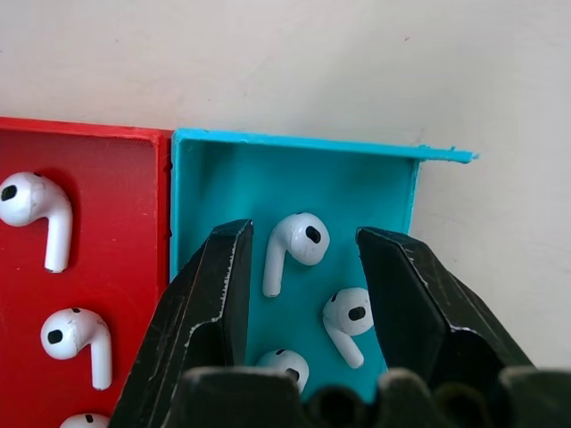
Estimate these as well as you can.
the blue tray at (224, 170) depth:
11.0 centimeters
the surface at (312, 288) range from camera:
11.7 centimeters
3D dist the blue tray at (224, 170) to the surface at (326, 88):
4.2 centimeters
